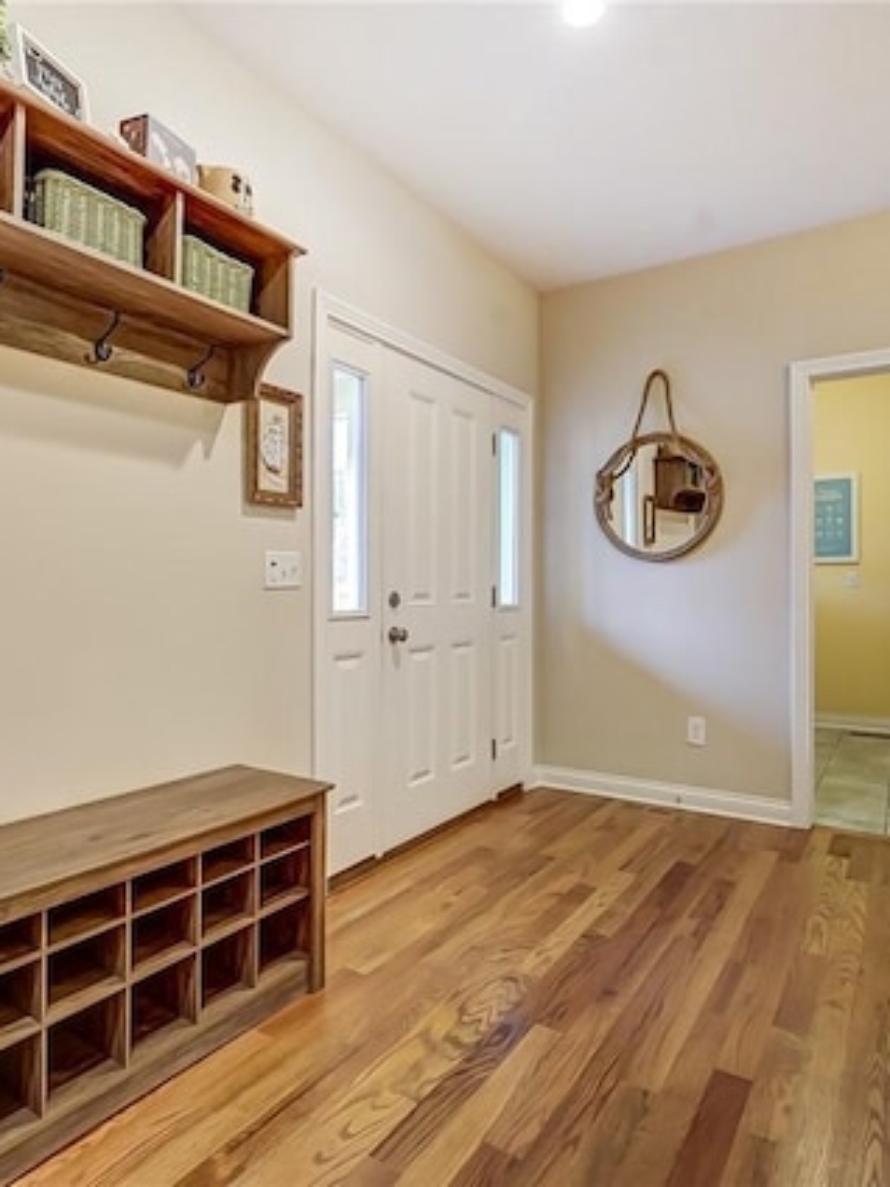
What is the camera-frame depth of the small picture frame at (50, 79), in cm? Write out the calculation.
Edge pixels: (13, 47), (87, 113)
Actual size parallel to the image plane ≈ 20.7 cm
Apparent size = √((87 − 13)² + (113 − 47)²) = 99 px
Focal length ≈ 760 px
Distance = focal length × actual size / apparent size = 760 × 20.7 / 99 = 158.9 cm
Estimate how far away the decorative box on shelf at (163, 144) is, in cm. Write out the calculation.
Edge pixels: (118, 122), (198, 173)
Actual size parallel to the image plane ≈ 22.1 cm
Apparent size = √((198 − 118)² + (173 − 122)²) = 95 px
Distance = focal length × actual size / apparent size = 760 × 22.1 / 95 = 176.8 cm
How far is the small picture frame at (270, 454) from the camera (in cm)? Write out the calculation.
Edge pixels: (274, 385), (273, 508)
Actual size parallel to the image plane ≈ 38.0 cm
Apparent size = √((274 − 273)² + (508 − 385)²) = 123 px
Distance = focal length × actual size / apparent size = 760 × 38.0 / 123 = 234.8 cm
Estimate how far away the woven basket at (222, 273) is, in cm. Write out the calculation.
Edge pixels: (181, 256), (254, 294)
Actual size parallel to the image plane ≈ 20.7 cm
Apparent size = √((254 − 181)² + (294 − 256)²) = 82 px
Distance = focal length × actual size / apparent size = 760 × 20.7 / 82 = 191.9 cm
